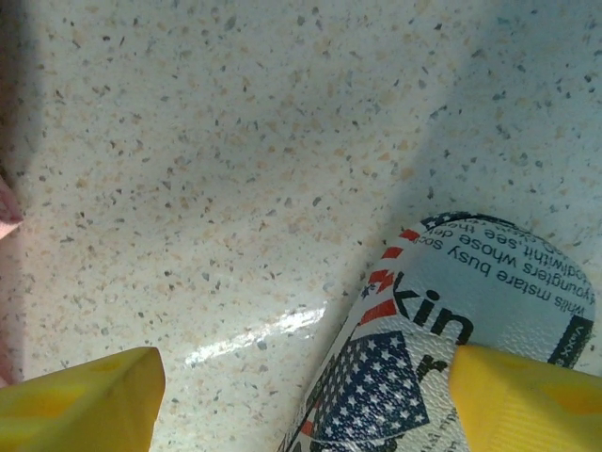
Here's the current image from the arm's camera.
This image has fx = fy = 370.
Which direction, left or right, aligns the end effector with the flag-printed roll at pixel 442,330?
Right.
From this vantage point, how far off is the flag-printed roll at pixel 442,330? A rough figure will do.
0.09 m.
